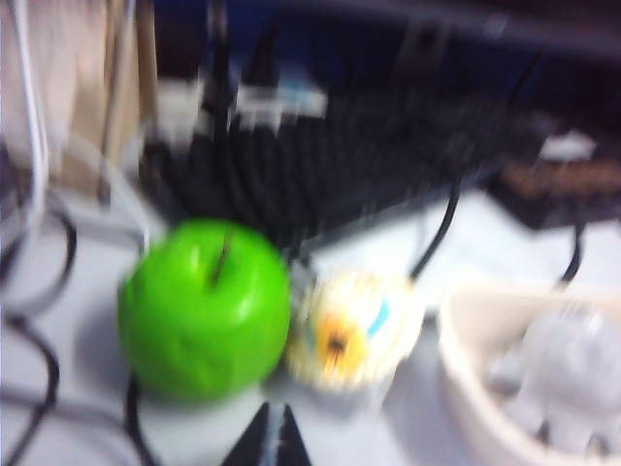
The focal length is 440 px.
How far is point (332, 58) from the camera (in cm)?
57.0
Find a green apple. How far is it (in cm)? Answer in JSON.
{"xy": [206, 313], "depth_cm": 18.3}
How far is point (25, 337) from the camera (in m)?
0.229
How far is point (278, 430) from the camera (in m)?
0.089
